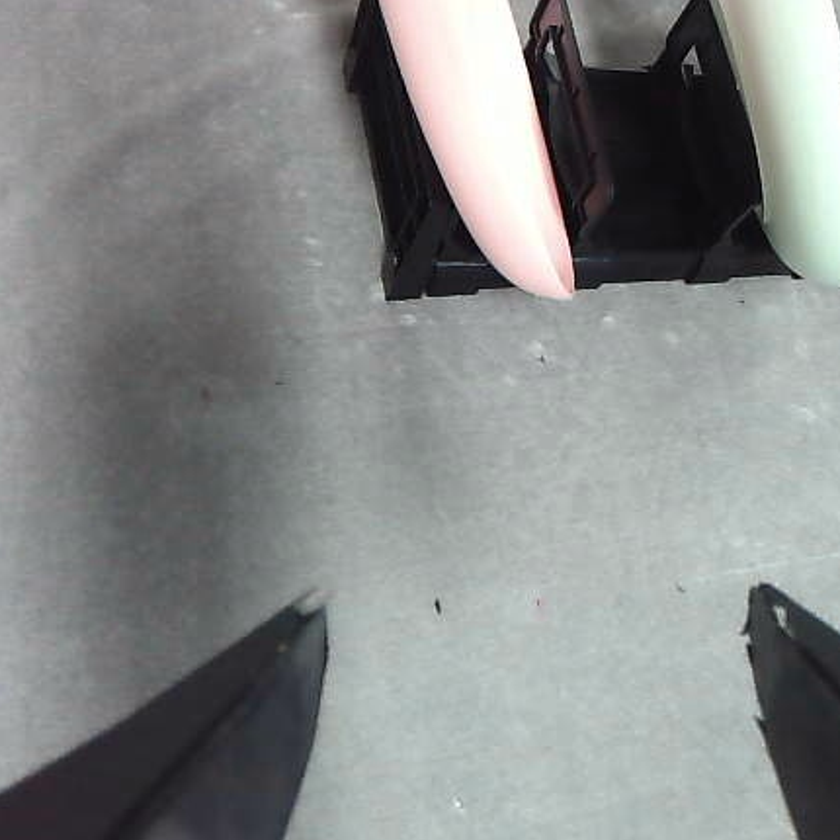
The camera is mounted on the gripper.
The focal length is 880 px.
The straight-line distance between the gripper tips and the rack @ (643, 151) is 14.8 inches.
